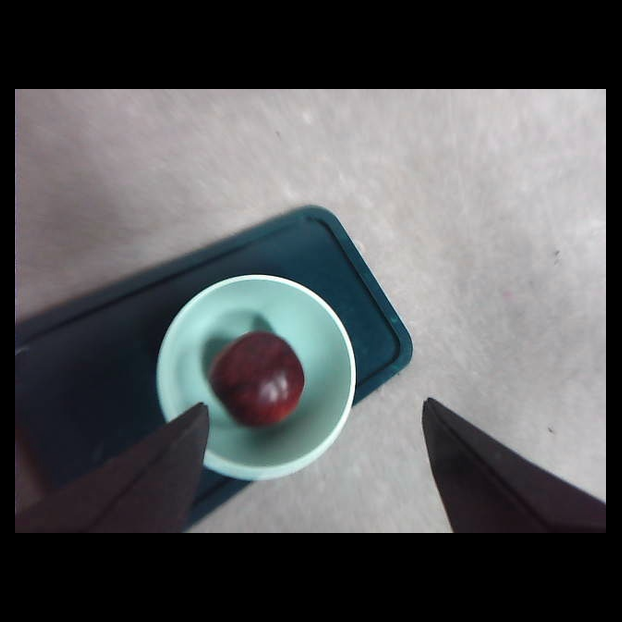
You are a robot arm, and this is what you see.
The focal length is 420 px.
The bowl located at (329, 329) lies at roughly 29 centimeters from the camera.
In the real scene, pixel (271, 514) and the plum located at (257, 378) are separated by 10 centimeters, point to point.
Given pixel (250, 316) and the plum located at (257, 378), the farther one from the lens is pixel (250, 316).
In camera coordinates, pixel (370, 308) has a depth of 36 centimeters.
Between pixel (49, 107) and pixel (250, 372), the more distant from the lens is pixel (49, 107).
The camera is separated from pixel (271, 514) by 29 centimeters.
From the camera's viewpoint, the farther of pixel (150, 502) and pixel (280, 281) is pixel (280, 281).
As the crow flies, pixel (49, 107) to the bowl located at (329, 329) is 27 centimeters.
